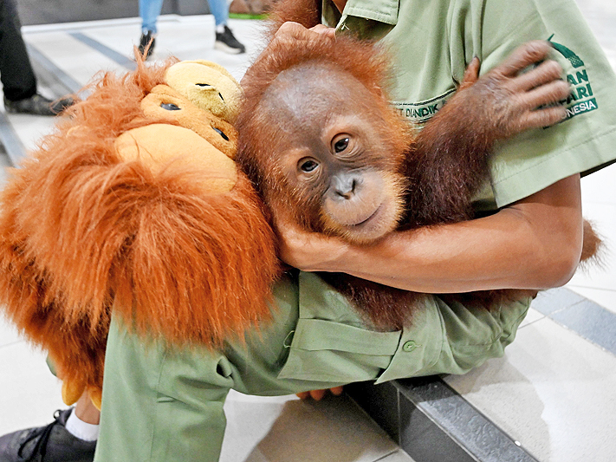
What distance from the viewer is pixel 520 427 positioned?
96 cm

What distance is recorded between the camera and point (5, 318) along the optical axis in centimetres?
88

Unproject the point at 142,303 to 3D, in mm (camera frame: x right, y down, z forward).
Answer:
(-201, 89, 680)

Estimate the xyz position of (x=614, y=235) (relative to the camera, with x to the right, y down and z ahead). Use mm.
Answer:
(919, 13, 1680)

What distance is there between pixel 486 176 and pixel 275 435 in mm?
674

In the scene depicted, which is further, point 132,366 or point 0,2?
point 0,2

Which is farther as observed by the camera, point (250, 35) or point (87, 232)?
point (250, 35)

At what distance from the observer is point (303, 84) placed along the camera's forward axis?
0.76m

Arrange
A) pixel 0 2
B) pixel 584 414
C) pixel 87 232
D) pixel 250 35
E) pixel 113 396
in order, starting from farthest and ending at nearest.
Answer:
pixel 0 2
pixel 250 35
pixel 584 414
pixel 113 396
pixel 87 232

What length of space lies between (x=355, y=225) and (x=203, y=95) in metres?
0.29

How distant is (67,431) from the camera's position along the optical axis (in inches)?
42.5

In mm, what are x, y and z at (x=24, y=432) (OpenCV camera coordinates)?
(-567, 402, 1115)

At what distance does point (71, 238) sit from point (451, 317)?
0.58 meters

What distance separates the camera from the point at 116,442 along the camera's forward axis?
0.79 meters

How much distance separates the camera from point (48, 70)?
343cm

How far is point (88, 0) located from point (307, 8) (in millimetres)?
4915

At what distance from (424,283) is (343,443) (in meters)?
0.47

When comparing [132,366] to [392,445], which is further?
[392,445]

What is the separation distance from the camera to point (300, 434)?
1.11 m

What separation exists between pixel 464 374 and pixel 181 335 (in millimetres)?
603

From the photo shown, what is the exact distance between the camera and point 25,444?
109 cm

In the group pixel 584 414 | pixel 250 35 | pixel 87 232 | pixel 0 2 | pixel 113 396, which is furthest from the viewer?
pixel 0 2

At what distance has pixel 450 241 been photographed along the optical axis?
75 centimetres
